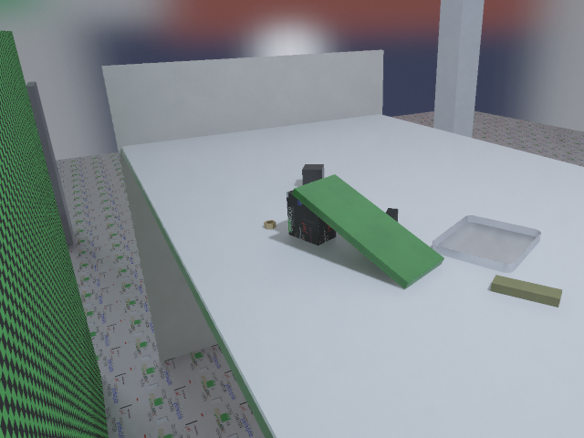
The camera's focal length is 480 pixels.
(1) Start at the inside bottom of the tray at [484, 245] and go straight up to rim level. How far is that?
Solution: 1.3 cm
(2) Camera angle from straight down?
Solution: 68 degrees
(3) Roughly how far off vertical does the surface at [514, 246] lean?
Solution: 90 degrees
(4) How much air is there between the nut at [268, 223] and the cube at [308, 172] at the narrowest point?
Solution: 21.0 cm
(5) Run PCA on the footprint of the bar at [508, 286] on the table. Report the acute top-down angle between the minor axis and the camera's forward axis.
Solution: 35 degrees
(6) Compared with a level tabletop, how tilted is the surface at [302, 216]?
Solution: 90 degrees
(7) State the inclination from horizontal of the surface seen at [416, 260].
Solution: 23 degrees
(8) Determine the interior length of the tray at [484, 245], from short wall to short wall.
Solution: 14.8 cm
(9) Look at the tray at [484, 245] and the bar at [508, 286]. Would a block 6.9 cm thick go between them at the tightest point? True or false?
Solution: false
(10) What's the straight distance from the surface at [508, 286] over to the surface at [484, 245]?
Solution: 15.0 cm
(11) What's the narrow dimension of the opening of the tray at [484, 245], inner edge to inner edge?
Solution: 12.7 cm
